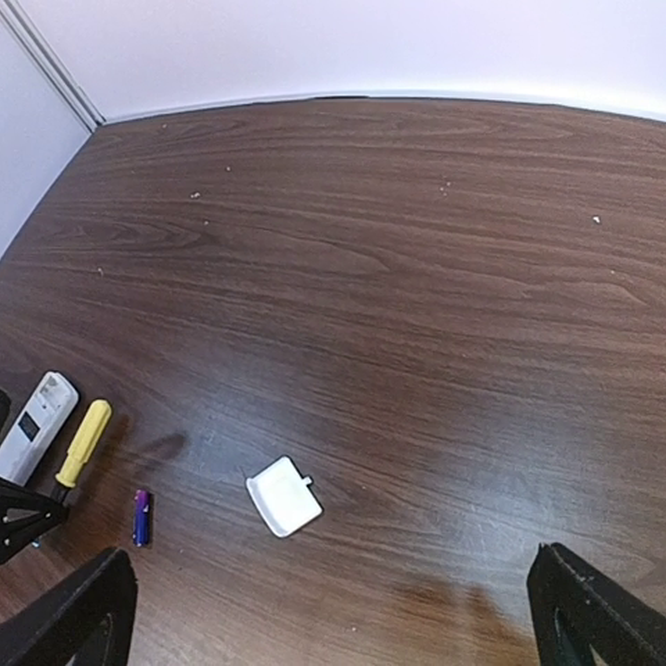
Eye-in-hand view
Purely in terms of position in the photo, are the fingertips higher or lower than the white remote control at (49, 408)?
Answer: lower
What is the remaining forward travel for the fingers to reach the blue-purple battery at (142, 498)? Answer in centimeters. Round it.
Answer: 19 centimeters
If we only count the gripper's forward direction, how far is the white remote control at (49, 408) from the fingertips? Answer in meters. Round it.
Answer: 0.27 meters
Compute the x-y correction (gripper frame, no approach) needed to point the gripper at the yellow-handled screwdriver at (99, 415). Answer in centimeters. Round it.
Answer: left: 20 centimeters, then down: 13 centimeters
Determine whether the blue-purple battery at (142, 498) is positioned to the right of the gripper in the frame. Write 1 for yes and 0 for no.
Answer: 0
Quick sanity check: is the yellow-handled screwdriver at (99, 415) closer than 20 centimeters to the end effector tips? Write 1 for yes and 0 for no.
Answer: 0
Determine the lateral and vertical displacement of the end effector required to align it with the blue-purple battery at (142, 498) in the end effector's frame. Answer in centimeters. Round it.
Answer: left: 15 centimeters, then down: 17 centimeters
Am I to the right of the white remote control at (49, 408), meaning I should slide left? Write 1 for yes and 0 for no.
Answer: 1
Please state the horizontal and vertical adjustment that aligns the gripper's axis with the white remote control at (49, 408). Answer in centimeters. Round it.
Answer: left: 27 centimeters, then down: 14 centimeters
